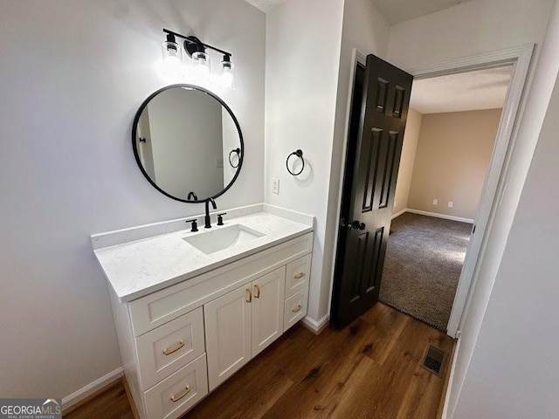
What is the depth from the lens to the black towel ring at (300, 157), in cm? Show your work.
Opposite edges: (297, 149), (297, 176)
Actual size parallel to the image plane ≈ 19.8 cm
Size in pixels = 176 - 149 = 27 px
Focal length ≈ 230 px
Depth = focal length × actual size / size in pixels = 230 × 19.8 / 27 = 168.7 cm
